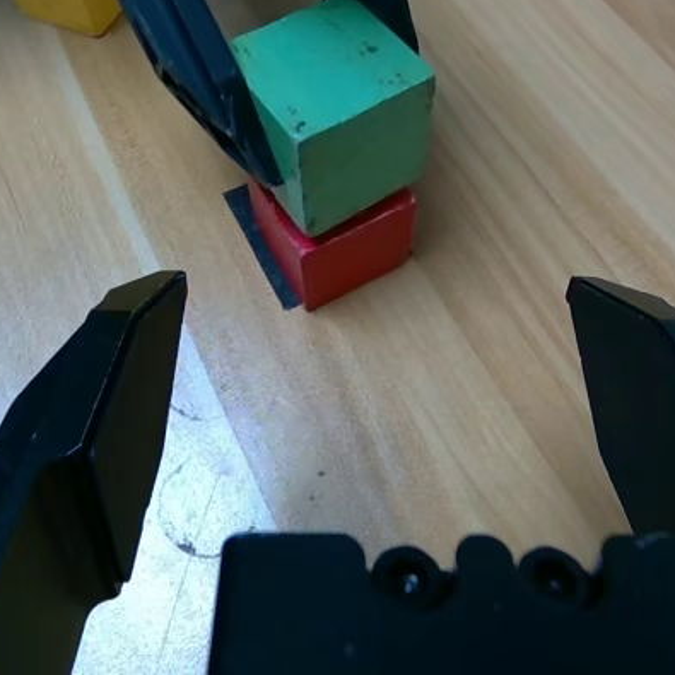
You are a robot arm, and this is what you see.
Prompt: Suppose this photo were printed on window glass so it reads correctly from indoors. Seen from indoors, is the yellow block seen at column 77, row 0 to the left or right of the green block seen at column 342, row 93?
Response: Left.

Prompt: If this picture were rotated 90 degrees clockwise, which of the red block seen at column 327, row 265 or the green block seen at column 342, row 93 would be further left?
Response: The red block.

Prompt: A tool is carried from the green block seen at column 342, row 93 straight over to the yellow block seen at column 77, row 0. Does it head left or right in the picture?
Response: Left.

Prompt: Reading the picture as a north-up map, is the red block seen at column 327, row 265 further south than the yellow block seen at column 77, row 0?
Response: Yes.

